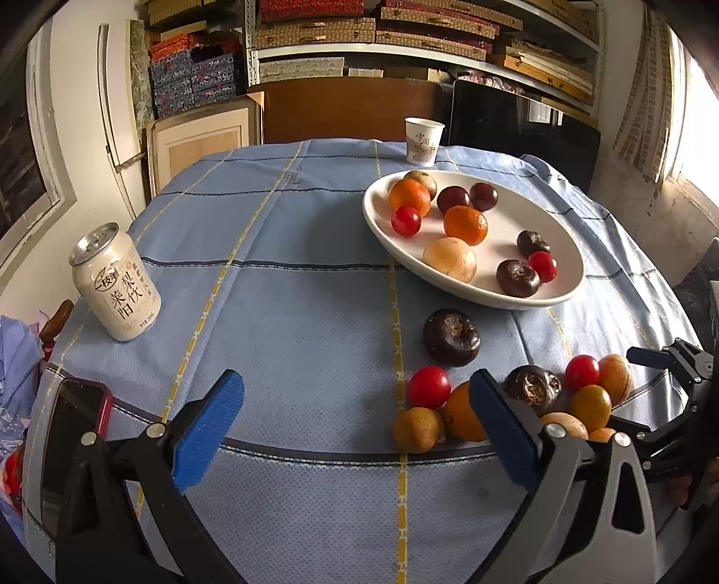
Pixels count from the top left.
* **larger camera distance the spot at (446,301) or the spot at (214,219):** the spot at (214,219)
* **camera proximity the spot at (560,394) vs the spot at (481,191):** the spot at (560,394)
* **depth to the spot at (260,125):** 40.3in
* **range the spot at (214,219) to the spot at (560,394):** 15.9in
* **camera range to the spot at (160,377):** 6.5in
* **the spot at (148,407) distance to camera:** 5.8in
